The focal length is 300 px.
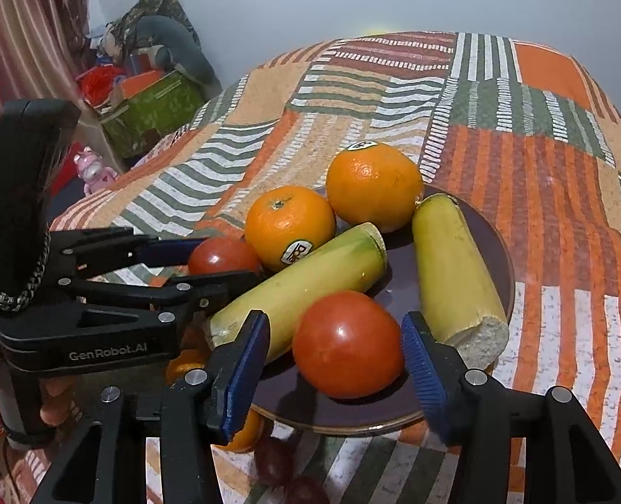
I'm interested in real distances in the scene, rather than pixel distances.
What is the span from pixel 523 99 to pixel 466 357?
321mm

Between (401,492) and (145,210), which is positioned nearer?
(401,492)

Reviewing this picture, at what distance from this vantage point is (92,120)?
124.0 centimetres

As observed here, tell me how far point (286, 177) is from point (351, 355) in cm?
23.1

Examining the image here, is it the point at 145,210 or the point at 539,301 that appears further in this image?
the point at 145,210

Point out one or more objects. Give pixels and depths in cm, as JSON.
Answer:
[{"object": "green box", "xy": [156, 112], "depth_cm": 121.4}, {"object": "dark plate", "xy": [502, 254], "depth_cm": 14.8}]

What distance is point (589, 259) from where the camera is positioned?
135 millimetres

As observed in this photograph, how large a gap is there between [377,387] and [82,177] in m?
1.04

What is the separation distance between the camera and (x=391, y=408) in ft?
0.39

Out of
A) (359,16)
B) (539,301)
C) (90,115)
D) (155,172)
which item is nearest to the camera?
(539,301)

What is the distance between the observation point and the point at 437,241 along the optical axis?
146 mm

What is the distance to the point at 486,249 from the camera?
0.517 ft

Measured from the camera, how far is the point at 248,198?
282 millimetres

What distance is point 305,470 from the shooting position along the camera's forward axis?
12.1cm

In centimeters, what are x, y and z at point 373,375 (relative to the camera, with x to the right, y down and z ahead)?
(2.4, 4.9, 11.1)

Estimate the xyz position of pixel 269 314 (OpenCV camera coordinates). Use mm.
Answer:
(-20, 31, 146)

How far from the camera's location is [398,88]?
1.131ft

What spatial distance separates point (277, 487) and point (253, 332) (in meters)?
0.09
